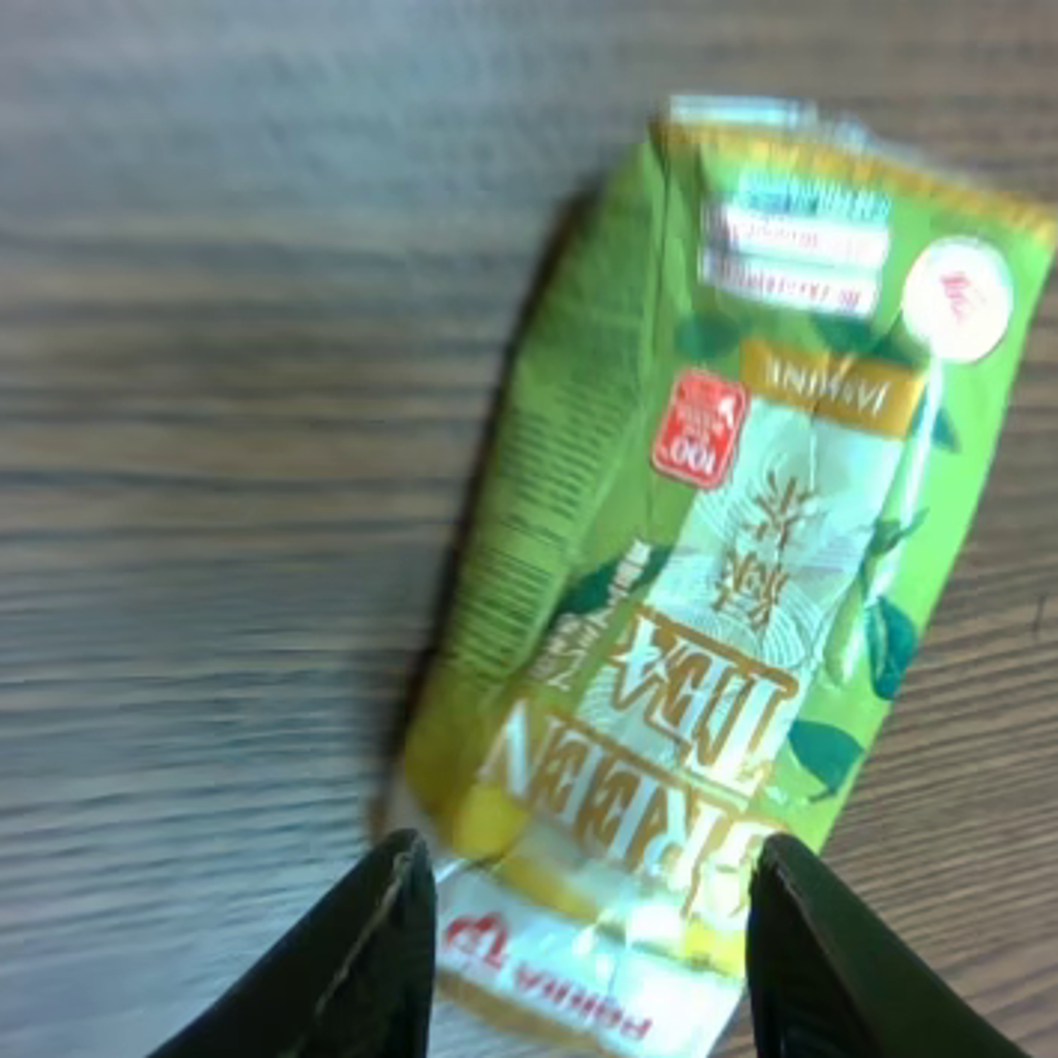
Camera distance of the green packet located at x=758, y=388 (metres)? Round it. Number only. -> 0.13
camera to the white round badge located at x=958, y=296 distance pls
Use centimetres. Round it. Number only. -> 12
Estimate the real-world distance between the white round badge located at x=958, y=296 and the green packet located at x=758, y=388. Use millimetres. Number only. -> 28
